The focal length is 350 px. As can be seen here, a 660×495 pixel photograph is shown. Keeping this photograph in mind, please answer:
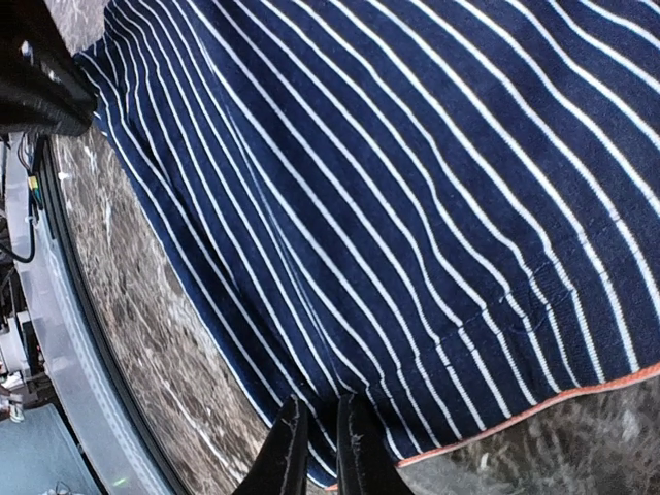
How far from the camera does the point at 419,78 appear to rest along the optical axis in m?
0.070

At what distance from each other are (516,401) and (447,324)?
2.6 centimetres

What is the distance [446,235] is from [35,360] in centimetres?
97.9

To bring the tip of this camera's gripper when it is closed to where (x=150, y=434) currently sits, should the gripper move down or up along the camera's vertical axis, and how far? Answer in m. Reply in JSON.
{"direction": "down", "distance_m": 0.087}

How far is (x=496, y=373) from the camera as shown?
0.070m

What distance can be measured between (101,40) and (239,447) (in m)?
0.232

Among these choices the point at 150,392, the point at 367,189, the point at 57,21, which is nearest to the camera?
the point at 367,189

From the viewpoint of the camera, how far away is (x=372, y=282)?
87 millimetres

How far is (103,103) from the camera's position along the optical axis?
15.7 cm

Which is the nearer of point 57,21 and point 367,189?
point 367,189

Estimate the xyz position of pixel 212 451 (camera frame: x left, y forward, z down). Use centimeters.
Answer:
(5.7, 16.1, 10.9)

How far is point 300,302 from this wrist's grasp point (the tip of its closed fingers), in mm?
37

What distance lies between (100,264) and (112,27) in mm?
148

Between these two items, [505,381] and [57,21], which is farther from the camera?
[57,21]

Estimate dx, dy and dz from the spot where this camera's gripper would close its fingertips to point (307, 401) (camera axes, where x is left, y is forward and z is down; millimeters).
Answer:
(5, 15, -1)

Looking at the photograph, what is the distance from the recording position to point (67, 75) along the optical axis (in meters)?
0.123

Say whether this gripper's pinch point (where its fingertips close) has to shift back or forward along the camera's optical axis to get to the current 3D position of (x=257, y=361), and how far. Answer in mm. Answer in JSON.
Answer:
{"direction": "forward", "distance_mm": 23}

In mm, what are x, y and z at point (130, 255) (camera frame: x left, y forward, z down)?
(102, 171, 4)

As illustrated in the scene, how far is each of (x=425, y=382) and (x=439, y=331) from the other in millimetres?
14

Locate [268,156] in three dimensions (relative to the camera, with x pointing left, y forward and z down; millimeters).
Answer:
(15, 98, -26)

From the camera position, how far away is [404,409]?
8.6 centimetres

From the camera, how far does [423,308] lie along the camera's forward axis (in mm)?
80

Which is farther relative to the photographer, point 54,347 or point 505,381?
point 54,347

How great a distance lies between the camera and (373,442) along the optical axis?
7.3 cm

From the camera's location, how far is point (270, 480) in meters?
0.062

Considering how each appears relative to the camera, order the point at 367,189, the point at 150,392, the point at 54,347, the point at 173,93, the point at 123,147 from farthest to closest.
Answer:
the point at 54,347 > the point at 150,392 > the point at 123,147 > the point at 173,93 > the point at 367,189

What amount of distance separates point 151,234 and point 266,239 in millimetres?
79
